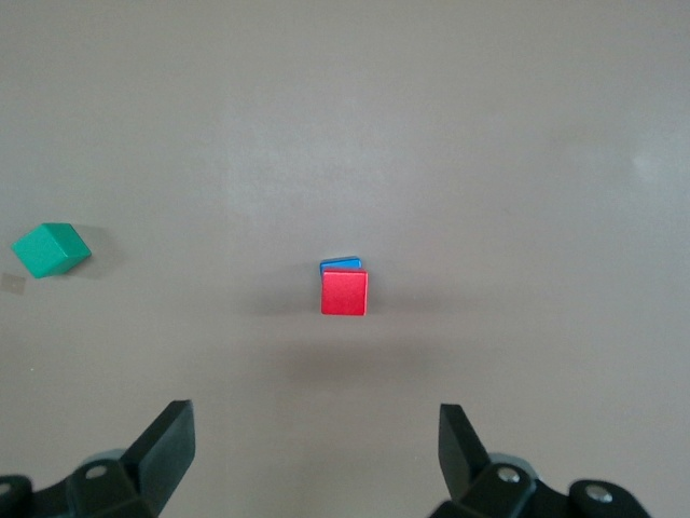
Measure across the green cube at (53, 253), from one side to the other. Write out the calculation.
Actual size ≈ 6.0 cm
Edges: (37, 228), (65, 271)
Size in the image = √((65 − 37)² + (271 − 228)²) = 51 px
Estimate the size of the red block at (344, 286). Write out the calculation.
Actual size ≈ 5.1 cm
Edges: (344, 269), (344, 315)
Size in the image = 315 − 269 = 46 px
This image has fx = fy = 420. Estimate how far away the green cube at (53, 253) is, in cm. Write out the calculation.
Depth = focal length × actual size / size in the image = 420 × 6.0 / 51 = 49.4 cm
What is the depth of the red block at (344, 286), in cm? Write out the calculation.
Depth = focal length × actual size / size in the image = 420 × 5.1 / 46 = 46.6 cm
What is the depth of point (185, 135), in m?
0.530
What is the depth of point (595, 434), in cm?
59.1
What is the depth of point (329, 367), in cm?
56.6
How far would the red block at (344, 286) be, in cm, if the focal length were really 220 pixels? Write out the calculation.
Depth = focal length × actual size / size in the image = 220 × 5.1 / 46 = 24.4 cm
